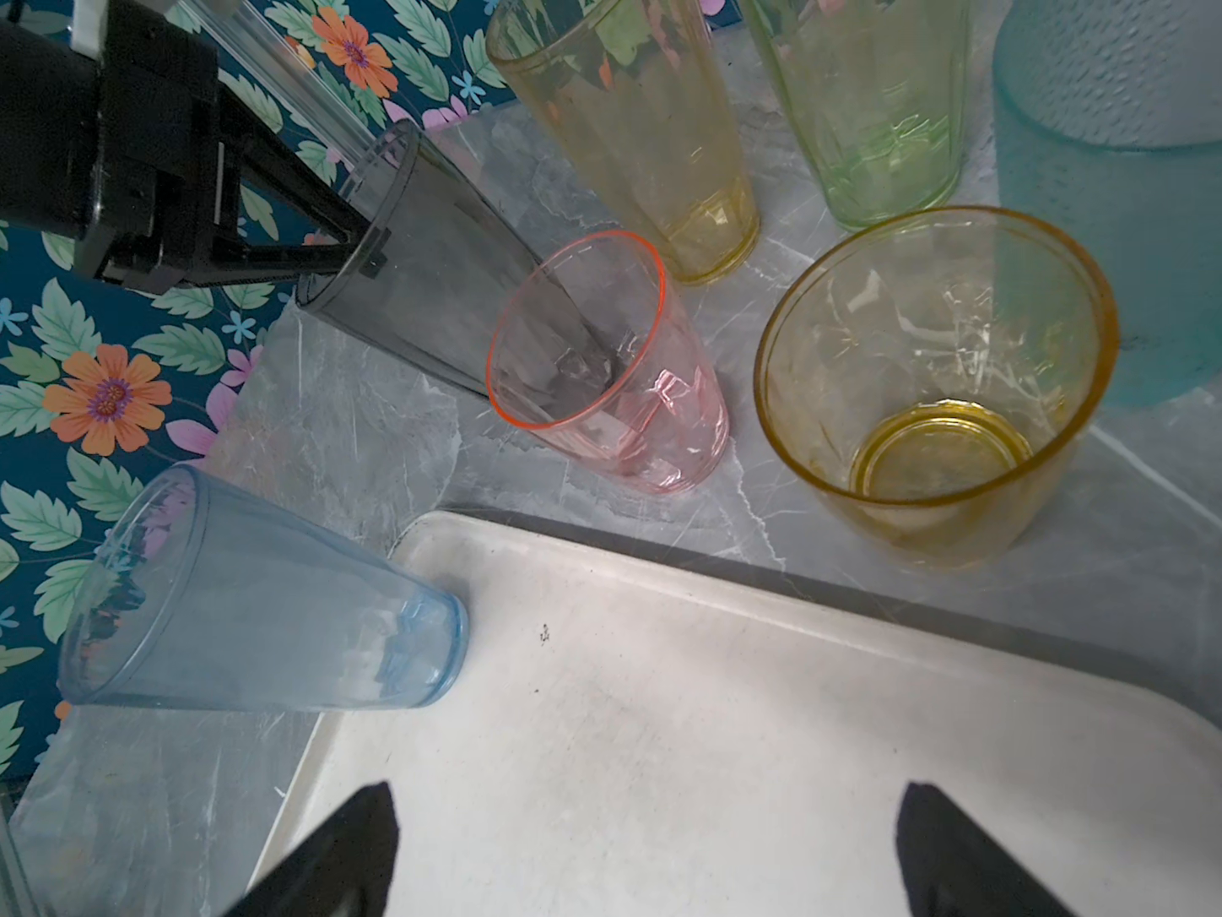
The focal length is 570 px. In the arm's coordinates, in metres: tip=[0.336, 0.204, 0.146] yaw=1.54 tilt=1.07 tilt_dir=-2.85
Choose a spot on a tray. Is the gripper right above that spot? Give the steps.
Tray: pixel (651, 775)
Spot straight below the gripper: (826, 823)
Offset right in the picture ≈ -0.067 m
Offset up in the picture ≈ 0.016 m
Picture right, in the arm's axes = (cos(yaw), sin(yaw)) = (cos(1.54), sin(1.54)) = (0.031, 1.000)
Picture up, in the arm's axes = (-sin(yaw), cos(yaw)) = (-1.000, 0.031)
Move = offset right × picture right + offset up × picture up = -0.067 × (0.031, 1.000) + 0.016 × (-1.000, 0.031) = (-0.018, -0.067) m
New position = tip + move = (0.336, 0.204) + (-0.018, -0.067) = (0.318, 0.137) m
Length of the move = √((-0.018)² + (-0.067)²) = 0.069 m
Lined up (within 0.02 m)? 0.069 ≥ 0.02, so no
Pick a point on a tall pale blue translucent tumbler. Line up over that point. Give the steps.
Tall pale blue translucent tumbler: pixel (235, 610)
Spot straight below the gripper: (826, 823)
Offset right in the picture ≈ -0.170 m
Offset up in the picture ≈ 0.064 m
Picture right, in the arm's axes = (cos(yaw), sin(yaw)) = (cos(1.54), sin(1.54)) = (0.031, 1.000)
Picture up, in the arm's axes = (-sin(yaw), cos(yaw)) = (-1.000, 0.031)
Move = offset right × picture right + offset up × picture up = -0.170 × (0.031, 1.000) + 0.064 × (-1.000, 0.031) = (-0.069, -0.168) m
New position = tip + move = (0.336, 0.204) + (-0.069, -0.168) = (0.267, 0.036) m
Length of the move = √((-0.069)² + (-0.168)²) = 0.182 m
Lined up before the move (within 0.02 m)? 0.182 ≥ 0.02, so no
